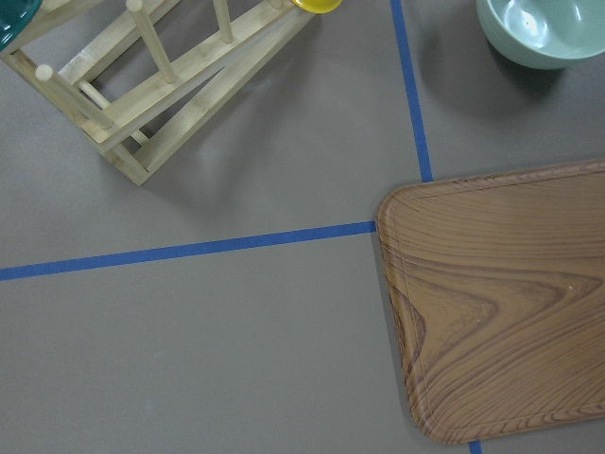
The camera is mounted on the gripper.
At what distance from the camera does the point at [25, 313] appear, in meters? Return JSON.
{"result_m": 0.366}
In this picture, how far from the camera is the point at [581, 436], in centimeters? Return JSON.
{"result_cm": 36.1}
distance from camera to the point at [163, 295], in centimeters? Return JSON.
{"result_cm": 37.1}
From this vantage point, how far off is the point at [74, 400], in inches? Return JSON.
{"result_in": 14.0}
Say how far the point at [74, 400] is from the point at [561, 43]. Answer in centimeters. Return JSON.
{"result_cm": 53.7}
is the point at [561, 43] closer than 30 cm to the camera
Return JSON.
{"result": false}
